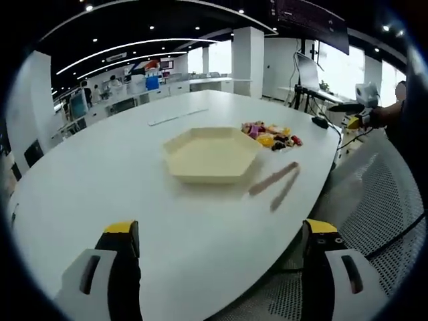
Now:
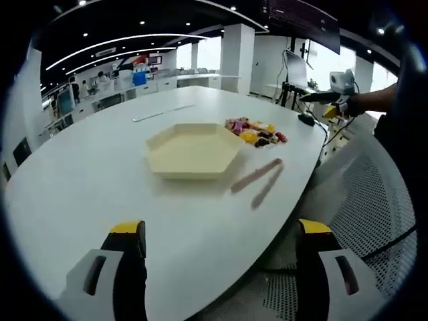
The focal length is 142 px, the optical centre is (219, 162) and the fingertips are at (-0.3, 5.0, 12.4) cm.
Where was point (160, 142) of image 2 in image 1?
[178, 145]
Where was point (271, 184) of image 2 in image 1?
[288, 187]
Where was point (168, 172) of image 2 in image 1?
[187, 175]
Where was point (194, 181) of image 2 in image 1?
[212, 184]
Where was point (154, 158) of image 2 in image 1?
[172, 162]
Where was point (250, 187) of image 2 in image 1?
[267, 191]
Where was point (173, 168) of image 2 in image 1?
[191, 172]
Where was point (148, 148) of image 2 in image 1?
[166, 152]
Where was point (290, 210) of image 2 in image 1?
[307, 214]
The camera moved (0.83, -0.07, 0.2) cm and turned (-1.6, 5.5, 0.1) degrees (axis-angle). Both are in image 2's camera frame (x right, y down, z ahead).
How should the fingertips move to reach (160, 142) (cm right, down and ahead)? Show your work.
In image 1: (178, 145)
Lens distortion: small
With the camera's turn undone = (178, 145) rotated by (1.6, -5.5, -0.1) degrees = (163, 140)
Disparity in x = 163 - 160 = 3 px, too small to triangulate
Estimated depth: about 32.4 cm
Right of the camera: about -14.4 cm
Down from the camera: about -5.0 cm
From the fingertips = (right, down, depth) - fingertips = (-14.4, -5.0, 32.4) - (-0.3, 5.0, 12.4) = (-14.1, -10.0, 20.0) cm
Between the fingers? no
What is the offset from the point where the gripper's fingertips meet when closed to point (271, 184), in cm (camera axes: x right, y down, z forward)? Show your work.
In image 1: (288, 187)
Lens distortion: small
With the camera's turn undone = (288, 187) rotated by (1.6, -5.5, -0.1) degrees = (272, 182)
Disparity in y = 182 - 184 = -2 px, too small to triangulate
Estimated depth: about 25.1 cm
Right of the camera: about 9.7 cm
Down from the camera: about 4.1 cm
From the fingertips = (right, down, depth) - fingertips = (9.7, 4.1, 25.1) - (-0.3, 5.0, 12.4) = (10.0, -0.9, 12.7) cm
Between the fingers? no
